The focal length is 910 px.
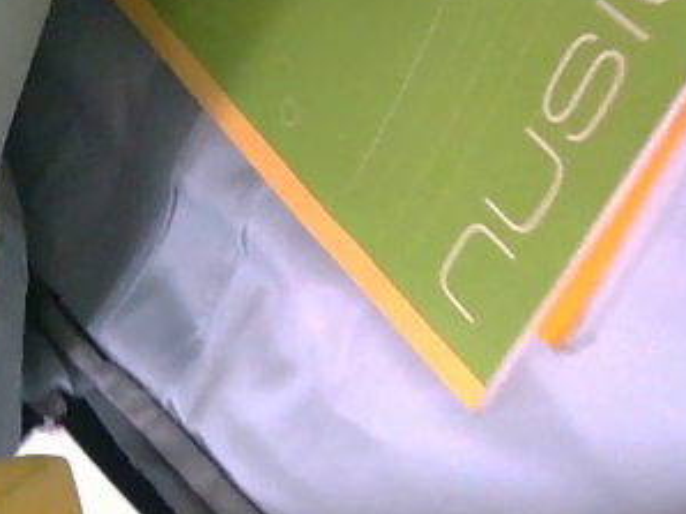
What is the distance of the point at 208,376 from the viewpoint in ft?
0.877

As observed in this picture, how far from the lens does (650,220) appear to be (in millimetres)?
173

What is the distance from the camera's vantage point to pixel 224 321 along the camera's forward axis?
0.264 metres

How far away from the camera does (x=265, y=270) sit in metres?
0.253

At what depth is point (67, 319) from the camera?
304 mm

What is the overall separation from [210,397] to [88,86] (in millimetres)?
103

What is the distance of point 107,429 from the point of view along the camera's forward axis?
281mm

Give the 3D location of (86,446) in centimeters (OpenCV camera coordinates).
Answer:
(-7.4, 5.4, 28.3)

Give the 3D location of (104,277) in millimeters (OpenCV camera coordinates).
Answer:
(-74, 6, 298)

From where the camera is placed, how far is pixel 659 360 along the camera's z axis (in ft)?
0.587

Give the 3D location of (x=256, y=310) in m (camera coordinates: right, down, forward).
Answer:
(-0.023, 0.014, 0.256)

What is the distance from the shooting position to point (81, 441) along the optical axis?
284 mm

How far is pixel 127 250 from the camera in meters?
0.289
